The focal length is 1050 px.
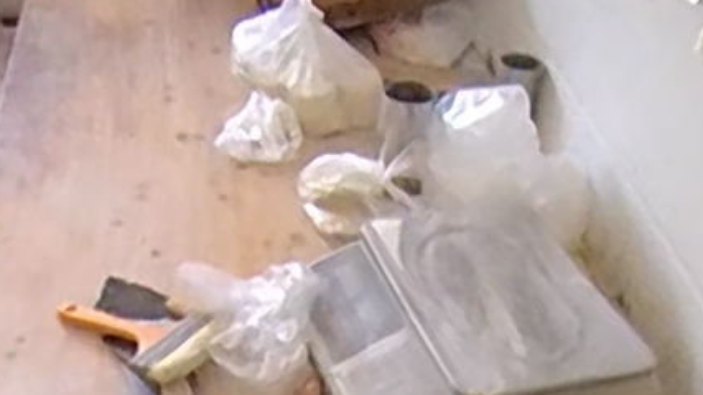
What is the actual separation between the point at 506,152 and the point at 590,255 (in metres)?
0.176

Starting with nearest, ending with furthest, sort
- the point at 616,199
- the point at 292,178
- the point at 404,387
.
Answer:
the point at 404,387
the point at 616,199
the point at 292,178

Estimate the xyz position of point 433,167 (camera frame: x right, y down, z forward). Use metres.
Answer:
(0.113, -0.042, 1.463)

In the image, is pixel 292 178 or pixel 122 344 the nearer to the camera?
pixel 122 344

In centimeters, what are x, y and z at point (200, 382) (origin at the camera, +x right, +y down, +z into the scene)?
(-16.4, 20.1, 112.6)

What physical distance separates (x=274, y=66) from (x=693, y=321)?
0.827 metres

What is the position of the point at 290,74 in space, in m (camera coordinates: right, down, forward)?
(-0.098, -0.196, 1.687)

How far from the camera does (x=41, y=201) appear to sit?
4.660 feet

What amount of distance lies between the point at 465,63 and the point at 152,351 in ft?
3.153

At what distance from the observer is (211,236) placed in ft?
4.550

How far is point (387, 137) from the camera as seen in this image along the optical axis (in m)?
1.491

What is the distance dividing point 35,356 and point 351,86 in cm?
70.0

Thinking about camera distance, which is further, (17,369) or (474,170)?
(474,170)

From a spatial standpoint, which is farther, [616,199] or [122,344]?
[616,199]

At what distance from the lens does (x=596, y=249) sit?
1.383 meters

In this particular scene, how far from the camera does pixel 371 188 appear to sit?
1.426 metres

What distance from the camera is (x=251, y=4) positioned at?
1.963 meters

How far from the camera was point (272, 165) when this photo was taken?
61.44 inches

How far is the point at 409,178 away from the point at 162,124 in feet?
1.456

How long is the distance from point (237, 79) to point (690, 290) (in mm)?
851

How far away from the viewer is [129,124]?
1645 mm

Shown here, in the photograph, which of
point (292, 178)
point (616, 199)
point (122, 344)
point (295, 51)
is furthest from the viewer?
point (295, 51)

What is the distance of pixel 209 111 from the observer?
1702 millimetres
